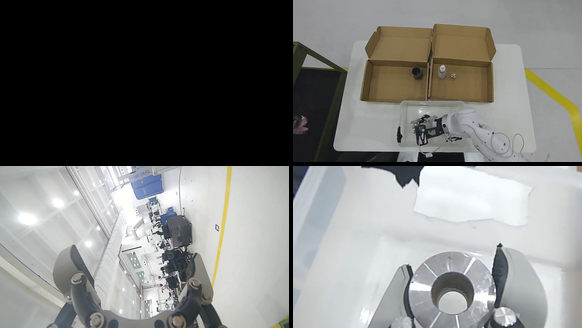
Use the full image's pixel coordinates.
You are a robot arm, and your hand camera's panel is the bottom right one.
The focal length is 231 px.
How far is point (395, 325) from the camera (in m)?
0.088
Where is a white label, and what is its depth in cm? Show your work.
Location: (473, 198)
Edges: (419, 185), (527, 208)
Apparent span = √((527 − 419)² + (208 − 185)²) = 110 px
True span ≈ 7.0 cm
Distance = focal length × true span / apparent span = 231 × 7.0 / 110 = 14.7 cm
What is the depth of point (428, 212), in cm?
17.0
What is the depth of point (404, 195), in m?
0.156
